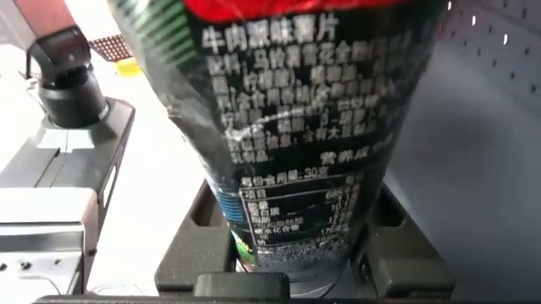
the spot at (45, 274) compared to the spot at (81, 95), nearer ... the spot at (45, 274)
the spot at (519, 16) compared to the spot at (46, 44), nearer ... the spot at (519, 16)
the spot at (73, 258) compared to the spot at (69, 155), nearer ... the spot at (73, 258)
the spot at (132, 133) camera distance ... 521 mm
